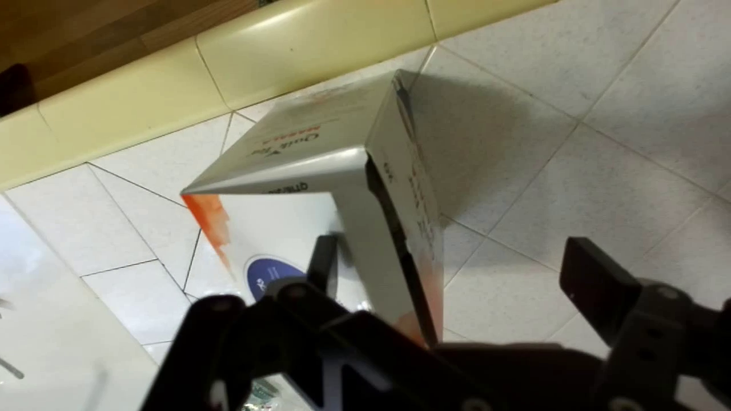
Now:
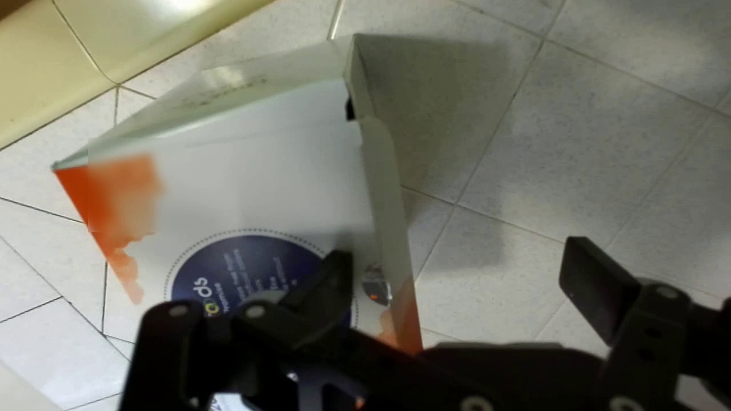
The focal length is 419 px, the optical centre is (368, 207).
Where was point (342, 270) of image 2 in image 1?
moved
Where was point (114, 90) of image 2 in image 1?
[229, 114]
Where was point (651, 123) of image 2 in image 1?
[659, 197]
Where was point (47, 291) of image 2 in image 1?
[147, 253]
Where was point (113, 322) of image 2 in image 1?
[194, 284]
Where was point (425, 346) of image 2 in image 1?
[440, 341]
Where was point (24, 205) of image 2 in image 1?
[143, 187]
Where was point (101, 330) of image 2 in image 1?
[183, 288]
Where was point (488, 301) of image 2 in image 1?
[501, 314]
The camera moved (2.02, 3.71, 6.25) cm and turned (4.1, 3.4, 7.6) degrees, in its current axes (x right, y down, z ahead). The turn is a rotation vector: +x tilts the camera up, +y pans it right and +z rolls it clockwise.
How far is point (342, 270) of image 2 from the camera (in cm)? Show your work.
Same point in image 1: it moved, so can't triangulate
Depth ~ 13.8 cm
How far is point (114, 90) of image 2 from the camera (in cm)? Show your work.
Same point in image 1: (229, 114)
Lens distortion: small
Without the rotation = (229, 114) rotated by (-4.1, -3.4, -7.6) degrees = (193, 164)
Parallax in x = 193 - 114 = 79 px
Pixels from centre = 193 - 368 = -175 px
Depth = (focal length * move right - pixels from centre * move ahead) / parallax = (419 * 2.02 - (-175) * 6.25) / 79 = (846.38 - (-1093.75)) / 79 = 1940.13 / 79 = 24.6 cm
